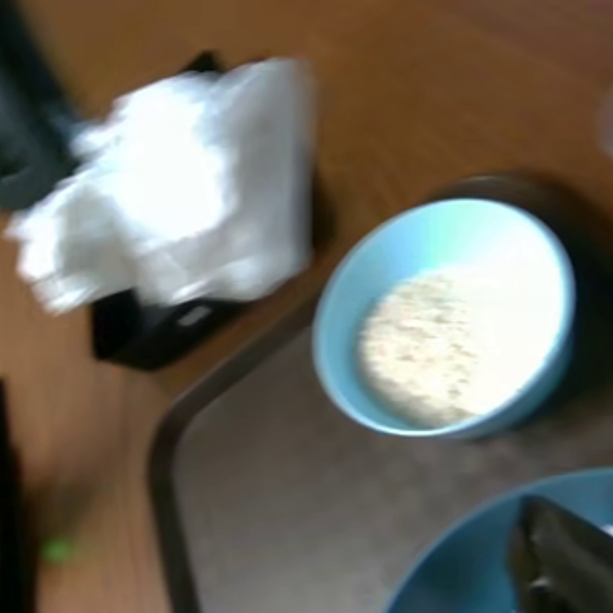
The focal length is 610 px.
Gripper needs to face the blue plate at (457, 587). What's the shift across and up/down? right by 92 millimeters, down by 123 millimeters
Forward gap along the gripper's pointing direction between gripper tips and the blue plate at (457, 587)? 105 millimeters
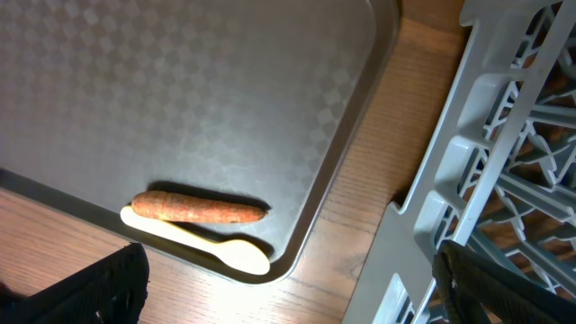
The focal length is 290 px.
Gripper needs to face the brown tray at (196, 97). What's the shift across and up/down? left by 81 millimeters, up by 14 millimeters
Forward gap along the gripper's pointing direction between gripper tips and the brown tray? 189 millimeters
